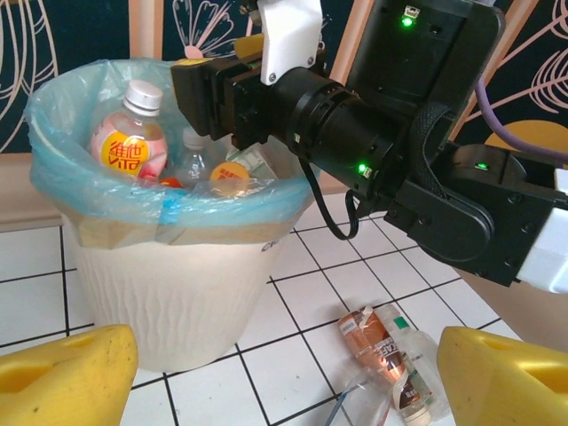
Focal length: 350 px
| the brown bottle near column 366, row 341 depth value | 47.9 centimeters |
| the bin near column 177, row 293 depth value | 31.5 centimeters |
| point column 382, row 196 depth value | 23.1 centimeters |
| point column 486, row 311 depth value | 65.9 centimeters |
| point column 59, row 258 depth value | 52.2 centimeters |
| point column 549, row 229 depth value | 17.7 centimeters |
